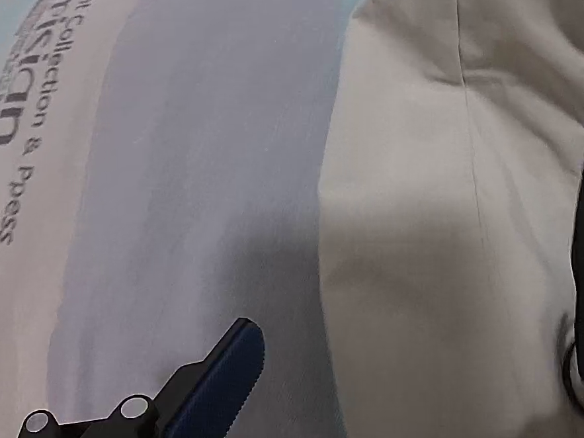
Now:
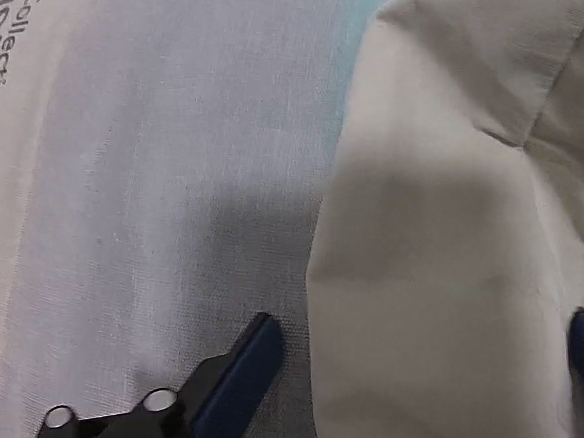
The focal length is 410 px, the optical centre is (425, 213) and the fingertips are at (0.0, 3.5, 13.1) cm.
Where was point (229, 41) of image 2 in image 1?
[247, 49]
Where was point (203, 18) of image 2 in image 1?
[226, 33]
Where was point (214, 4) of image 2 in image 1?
[234, 22]
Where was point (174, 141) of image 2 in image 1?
[211, 125]
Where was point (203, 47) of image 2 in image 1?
[228, 55]
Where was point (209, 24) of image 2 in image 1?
[231, 37]
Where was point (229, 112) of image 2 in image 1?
[253, 104]
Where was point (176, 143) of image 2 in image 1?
[212, 127]
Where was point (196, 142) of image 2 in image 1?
[228, 128]
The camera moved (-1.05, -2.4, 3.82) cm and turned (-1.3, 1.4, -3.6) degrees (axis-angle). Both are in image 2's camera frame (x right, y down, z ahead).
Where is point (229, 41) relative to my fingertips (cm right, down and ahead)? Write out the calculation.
Same point in image 1: (247, 49)
Lens distortion: too large to triangulate
Depth by eye ≈ 13.5 cm
Right of the camera ≈ -7.6 cm
Down from the camera ≈ -6.7 cm
From the fingertips = (right, down, depth) − fingertips = (-7.6, -6.7, 13.5) − (0.0, 3.5, 13.1) = (-7.6, -10.2, 0.4) cm
Is that point where the fingertips would close? no
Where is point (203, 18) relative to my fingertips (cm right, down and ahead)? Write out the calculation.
Same point in image 1: (226, 33)
Lens distortion: too large to triangulate
Depth by eye ≈ 13.6 cm
Right of the camera ≈ -9.1 cm
Down from the camera ≈ -8.0 cm
From the fingertips = (right, down, depth) − fingertips = (-9.1, -8.0, 13.6) − (0.0, 3.5, 13.1) = (-9.1, -11.5, 0.5) cm
Is that point where the fingertips would close? no
